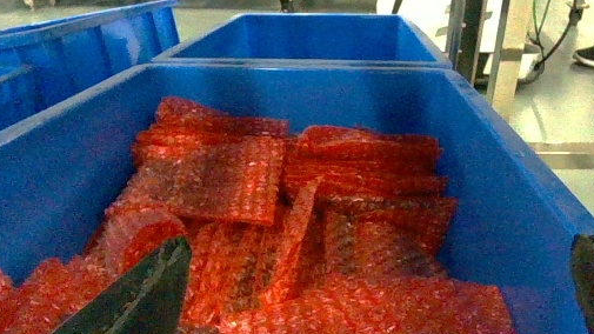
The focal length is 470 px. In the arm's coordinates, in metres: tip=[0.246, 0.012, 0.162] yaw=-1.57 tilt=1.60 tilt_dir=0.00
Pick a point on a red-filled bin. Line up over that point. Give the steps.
Red-filled bin: at (305, 246)
Spot straight below the gripper: below the image
Error right in the image ~ -0.032 m
Error up in the image ~ 0.181 m
Image right, in the arm's axes = (cos(yaw), sin(yaw)) = (cos(-1.57), sin(-1.57)) = (0.001, -1.000)
Image up, in the arm's axes = (-sin(yaw), cos(yaw)) = (1.000, 0.001)
Move = error right * image right + error up * image up = -0.032 * (0.001, -1.000) + 0.181 * (1.000, 0.001) = (0.181, 0.032) m
Goal = tip + move = (0.246, 0.012) + (0.181, 0.032) = (0.427, 0.044) m
Distance to move = sqrt(0.181**2 + 0.032**2) = 0.184 m
Lined up to begin with (within 0.02 m)? 0.184 >= 0.02, so no
